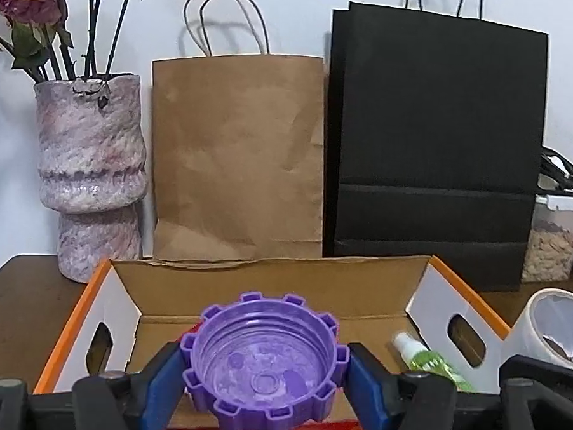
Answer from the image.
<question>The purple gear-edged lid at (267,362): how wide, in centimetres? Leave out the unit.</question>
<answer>4.8</answer>
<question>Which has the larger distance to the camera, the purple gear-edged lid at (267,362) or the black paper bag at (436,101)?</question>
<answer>black paper bag</answer>
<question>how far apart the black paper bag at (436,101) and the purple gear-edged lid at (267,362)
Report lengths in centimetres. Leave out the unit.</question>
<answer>42.4</answer>
